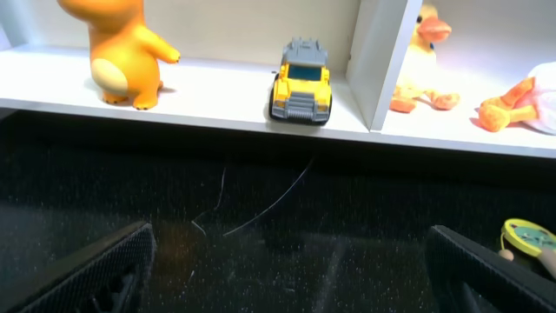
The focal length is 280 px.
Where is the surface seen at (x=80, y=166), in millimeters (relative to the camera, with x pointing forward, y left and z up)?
(361, 247, -12)

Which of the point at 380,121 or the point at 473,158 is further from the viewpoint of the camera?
the point at 473,158

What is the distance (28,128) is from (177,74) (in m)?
0.254

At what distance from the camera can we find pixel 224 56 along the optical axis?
448 millimetres

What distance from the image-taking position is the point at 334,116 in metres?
0.319

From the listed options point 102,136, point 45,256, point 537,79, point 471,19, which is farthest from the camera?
point 102,136

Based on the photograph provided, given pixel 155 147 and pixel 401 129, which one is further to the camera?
pixel 155 147

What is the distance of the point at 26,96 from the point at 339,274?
375 millimetres

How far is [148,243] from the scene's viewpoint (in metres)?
0.098

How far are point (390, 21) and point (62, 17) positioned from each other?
468 millimetres

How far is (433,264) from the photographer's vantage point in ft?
0.304

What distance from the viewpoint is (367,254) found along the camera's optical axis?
28.1 cm

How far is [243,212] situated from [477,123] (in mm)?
287

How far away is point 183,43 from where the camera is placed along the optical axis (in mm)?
439

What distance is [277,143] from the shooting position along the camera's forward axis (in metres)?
0.438

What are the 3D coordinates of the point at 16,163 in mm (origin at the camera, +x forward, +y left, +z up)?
(358, 328, -7)

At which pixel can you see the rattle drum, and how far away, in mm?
[529, 236], 286 mm

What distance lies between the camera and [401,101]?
32.6 cm
